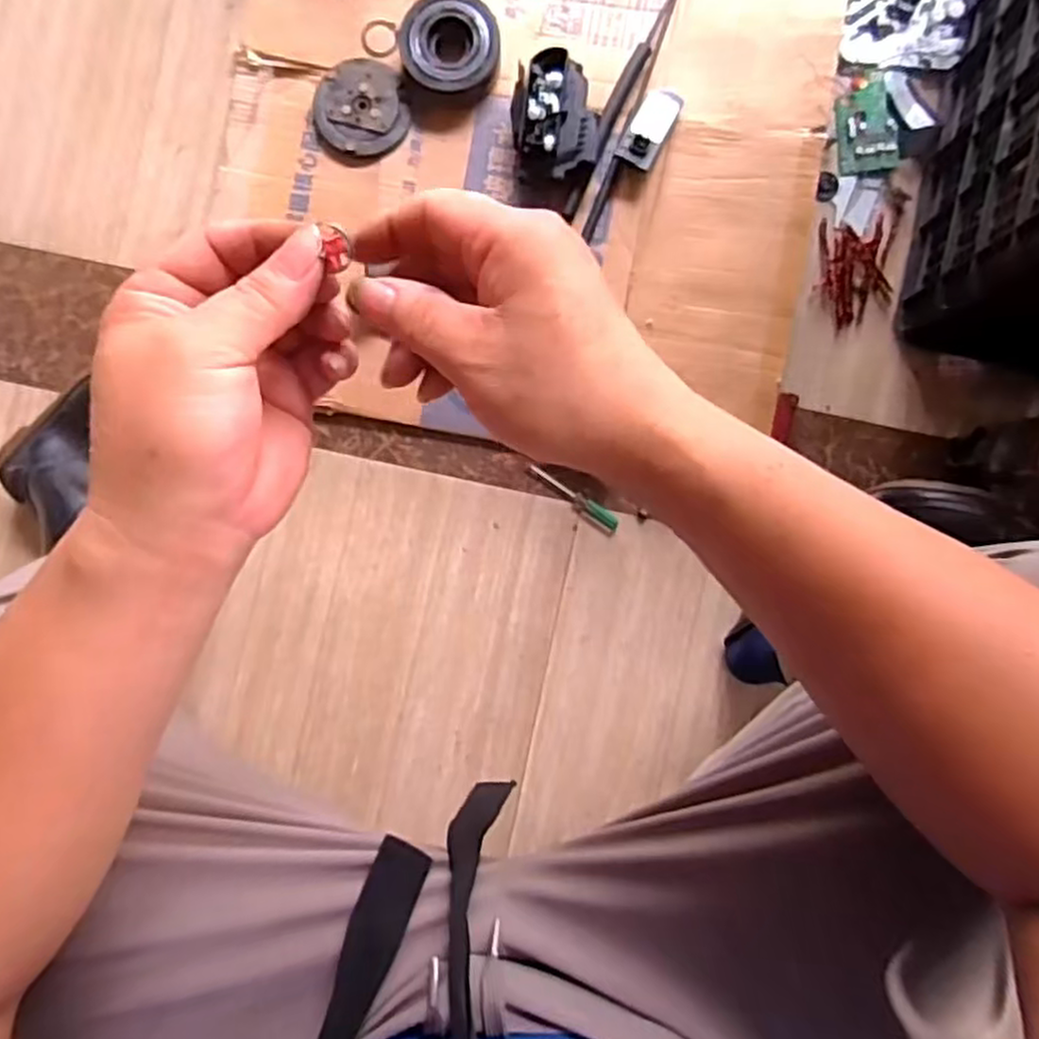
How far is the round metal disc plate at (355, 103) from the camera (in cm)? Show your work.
Endpoints: (362, 57), (362, 161)
Physical size ≈ 11.1 cm
Apparent size = 161 - 57 = 104 px
Focal length ≈ 730 px
Depth = focal length × physical size / apparent size = 730 × 11.1 / 104 = 77.9 cm
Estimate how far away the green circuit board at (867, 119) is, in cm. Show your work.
Endpoints: (873, 75), (873, 174)
Physical size ≈ 10.4 cm
Apparent size = 174 - 75 = 99 px
Depth = focal length × physical size / apparent size = 730 × 10.4 / 99 = 76.7 cm
